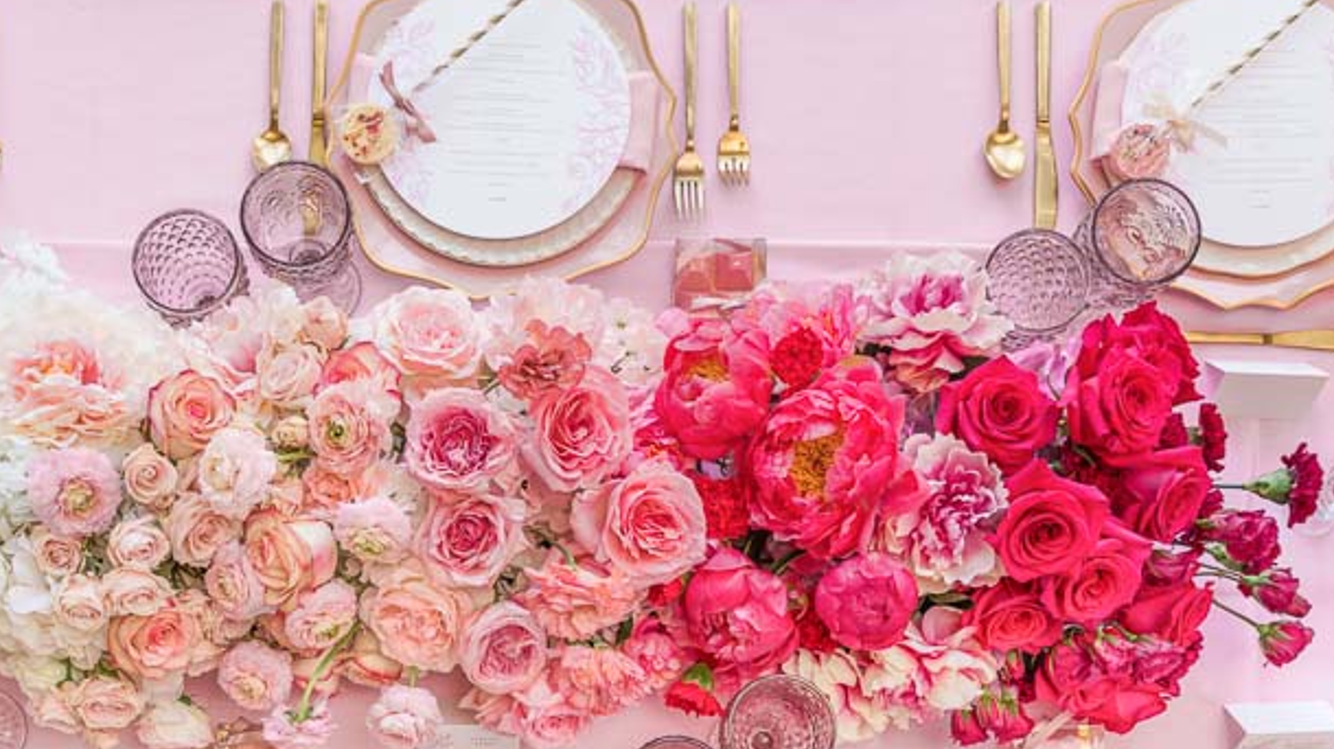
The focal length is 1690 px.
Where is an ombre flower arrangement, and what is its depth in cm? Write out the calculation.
Position in the image: (956, 506)
Edge pixels: (640, 441), (1297, 585)
Span in the image = √((1297 - 640)² + (585 - 441)²) = 673 px
Physical span ≈ 50.5 cm
Depth = focal length × physical span / span in the image = 1690 × 50.5 / 673 = 126.8 cm
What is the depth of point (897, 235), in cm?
156.8
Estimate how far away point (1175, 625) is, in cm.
128.7
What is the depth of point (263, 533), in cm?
127.2
